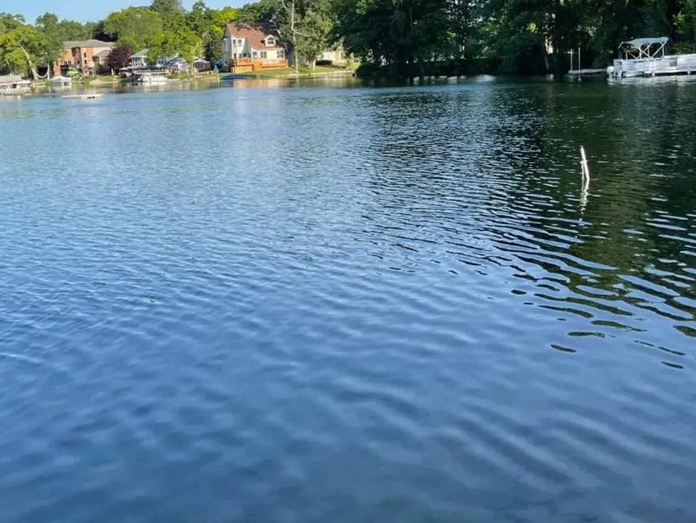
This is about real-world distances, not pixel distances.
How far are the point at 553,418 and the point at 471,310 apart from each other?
369 cm

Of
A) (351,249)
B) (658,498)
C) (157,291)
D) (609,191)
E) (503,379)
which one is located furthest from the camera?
(609,191)

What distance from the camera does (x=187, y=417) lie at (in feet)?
28.2

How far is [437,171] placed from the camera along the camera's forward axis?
26.2m

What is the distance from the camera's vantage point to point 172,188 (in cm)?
2453

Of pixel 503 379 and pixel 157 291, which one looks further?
pixel 157 291

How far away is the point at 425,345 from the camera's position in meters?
10.6

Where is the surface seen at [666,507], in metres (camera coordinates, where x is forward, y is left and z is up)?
(6.82, -2.41, -1.87)

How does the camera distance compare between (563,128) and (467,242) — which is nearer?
(467,242)

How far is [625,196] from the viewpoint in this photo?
20.7 metres

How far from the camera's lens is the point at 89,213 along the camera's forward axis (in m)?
20.7

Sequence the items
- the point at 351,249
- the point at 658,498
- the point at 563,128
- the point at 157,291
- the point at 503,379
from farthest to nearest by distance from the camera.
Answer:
the point at 563,128 → the point at 351,249 → the point at 157,291 → the point at 503,379 → the point at 658,498

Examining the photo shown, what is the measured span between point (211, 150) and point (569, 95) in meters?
28.3

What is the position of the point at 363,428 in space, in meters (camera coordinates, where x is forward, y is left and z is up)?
(8.29, -0.14, -1.60)

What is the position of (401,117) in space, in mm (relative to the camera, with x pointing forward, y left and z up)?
(46435, -2923, 7918)

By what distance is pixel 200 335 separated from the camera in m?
11.1

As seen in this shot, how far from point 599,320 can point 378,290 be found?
10.7 feet

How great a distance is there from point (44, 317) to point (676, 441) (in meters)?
8.48

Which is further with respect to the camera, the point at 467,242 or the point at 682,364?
the point at 467,242

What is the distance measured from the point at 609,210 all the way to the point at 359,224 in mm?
5491

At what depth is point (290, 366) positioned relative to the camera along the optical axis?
32.8ft

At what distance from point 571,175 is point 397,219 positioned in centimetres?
757

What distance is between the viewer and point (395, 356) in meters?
10.3
